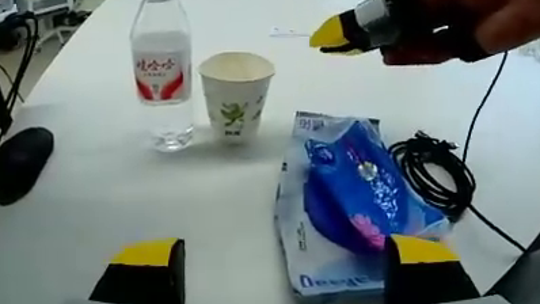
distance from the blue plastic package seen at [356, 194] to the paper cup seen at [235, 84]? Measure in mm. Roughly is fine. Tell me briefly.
It's about 138 millimeters.
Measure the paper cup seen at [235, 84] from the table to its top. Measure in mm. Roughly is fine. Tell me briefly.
Its top is 79 millimeters up.
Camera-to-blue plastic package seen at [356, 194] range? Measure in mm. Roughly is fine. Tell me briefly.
Somewhere near 221 millimeters.
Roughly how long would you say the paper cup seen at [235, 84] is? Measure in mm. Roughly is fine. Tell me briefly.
Maybe 91 millimeters.
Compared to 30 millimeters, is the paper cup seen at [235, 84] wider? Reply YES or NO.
YES
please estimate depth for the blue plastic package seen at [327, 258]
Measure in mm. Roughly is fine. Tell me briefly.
Roughly 191 millimeters from the viewpoint.
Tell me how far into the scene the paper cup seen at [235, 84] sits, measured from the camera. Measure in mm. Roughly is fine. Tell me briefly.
Maybe 247 millimeters.
